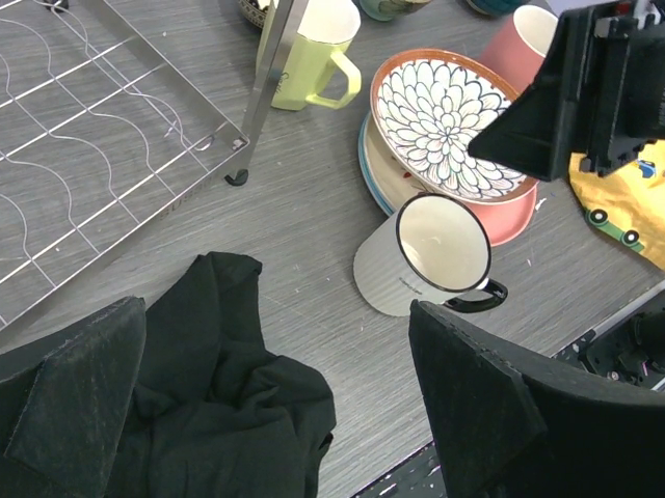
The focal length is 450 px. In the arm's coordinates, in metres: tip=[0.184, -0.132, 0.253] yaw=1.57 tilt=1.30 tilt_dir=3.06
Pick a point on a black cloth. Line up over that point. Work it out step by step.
Black cloth: at (230, 422)
Going straight down, the gripper lands at: (204, 383)
Gap right in the picture ~ 0.012 m
Gap up in the picture ~ -0.029 m
Picture right, in the arm's axes = (cos(yaw), sin(yaw)) = (cos(1.57), sin(1.57)) = (0.001, 1.000)
Picture up, in the arm's axes = (-sin(yaw), cos(yaw)) = (-1.000, 0.001)
Move = gap right * picture right + gap up * picture up = 0.012 * (0.001, 1.000) + (-0.029) * (-1.000, 0.001) = (0.029, 0.012) m
Goal = tip + move = (0.184, -0.132) + (0.029, 0.012) = (0.213, -0.120) m
Distance to move = sqrt(0.029**2 + 0.012**2) = 0.031 m
Lined up already (within 0.02 m)? 0.031 >= 0.02, so no
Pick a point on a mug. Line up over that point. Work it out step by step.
Mug: at (330, 20)
Going straight down, the gripper lands at: (204, 383)
Gap right in the picture ~ 0.083 m
Gap up in the picture ~ 0.311 m
Picture right, in the arm's axes = (cos(yaw), sin(yaw)) = (cos(1.57), sin(1.57)) = (0.001, 1.000)
Picture up, in the arm's axes = (-sin(yaw), cos(yaw)) = (-1.000, 0.001)
Move = gap right * picture right + gap up * picture up = 0.083 * (0.001, 1.000) + 0.311 * (-1.000, 0.001) = (-0.311, 0.083) m
Goal = tip + move = (0.184, -0.132) + (-0.311, 0.083) = (-0.127, -0.049) m
Distance to move = sqrt((-0.311)**2 + 0.083**2) = 0.322 m
Lined up already (within 0.02 m)? 0.322 >= 0.02, so no
